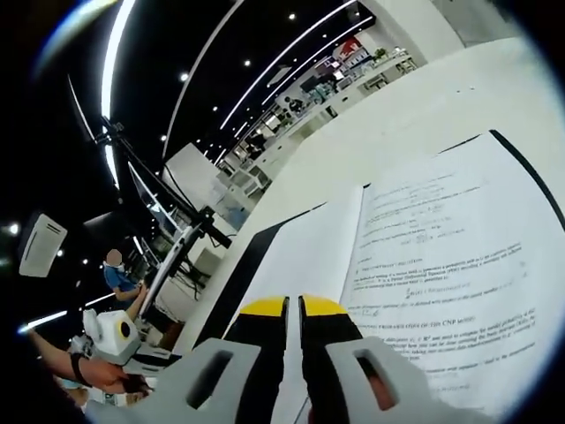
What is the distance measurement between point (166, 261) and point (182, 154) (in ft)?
15.536

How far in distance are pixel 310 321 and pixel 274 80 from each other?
625.5 cm

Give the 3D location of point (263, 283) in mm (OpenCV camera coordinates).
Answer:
(-37, 95, 251)

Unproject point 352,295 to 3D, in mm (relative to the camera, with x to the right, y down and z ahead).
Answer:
(49, 61, 130)

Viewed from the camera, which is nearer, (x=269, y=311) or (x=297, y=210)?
(x=269, y=311)

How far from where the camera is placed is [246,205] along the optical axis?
350.3 cm

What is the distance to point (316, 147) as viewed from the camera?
640 millimetres

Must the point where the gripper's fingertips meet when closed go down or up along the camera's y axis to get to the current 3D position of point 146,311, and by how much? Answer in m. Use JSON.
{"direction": "down", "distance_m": 0.164}

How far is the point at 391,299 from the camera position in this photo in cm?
10.2

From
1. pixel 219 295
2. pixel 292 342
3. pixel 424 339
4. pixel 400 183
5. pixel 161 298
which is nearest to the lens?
pixel 424 339

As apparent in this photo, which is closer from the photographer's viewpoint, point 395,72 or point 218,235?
point 218,235

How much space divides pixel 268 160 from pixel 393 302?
2.712 meters

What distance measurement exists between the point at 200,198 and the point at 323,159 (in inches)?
163.14

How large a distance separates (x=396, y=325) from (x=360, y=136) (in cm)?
40.7

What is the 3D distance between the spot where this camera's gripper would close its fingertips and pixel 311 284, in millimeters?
54

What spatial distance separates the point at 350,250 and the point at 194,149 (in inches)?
204.16

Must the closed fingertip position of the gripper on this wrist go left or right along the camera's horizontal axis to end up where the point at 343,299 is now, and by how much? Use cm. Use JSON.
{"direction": "right", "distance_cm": 3.9}

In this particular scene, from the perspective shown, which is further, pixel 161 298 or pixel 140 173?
pixel 161 298

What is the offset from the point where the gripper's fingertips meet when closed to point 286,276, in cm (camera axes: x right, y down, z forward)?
(-0.8, 1.3, 9.6)

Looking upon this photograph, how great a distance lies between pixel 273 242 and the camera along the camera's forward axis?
329 millimetres

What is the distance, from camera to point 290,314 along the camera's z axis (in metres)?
0.165

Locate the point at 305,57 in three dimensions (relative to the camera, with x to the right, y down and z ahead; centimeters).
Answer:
(47.9, -501.4, 430.7)

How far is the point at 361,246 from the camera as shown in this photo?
6.29 inches

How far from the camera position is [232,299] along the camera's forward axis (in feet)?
0.942

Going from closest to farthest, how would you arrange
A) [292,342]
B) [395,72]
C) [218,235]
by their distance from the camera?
[292,342], [218,235], [395,72]

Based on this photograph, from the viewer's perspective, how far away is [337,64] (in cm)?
342.6

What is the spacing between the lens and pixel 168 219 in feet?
1.297
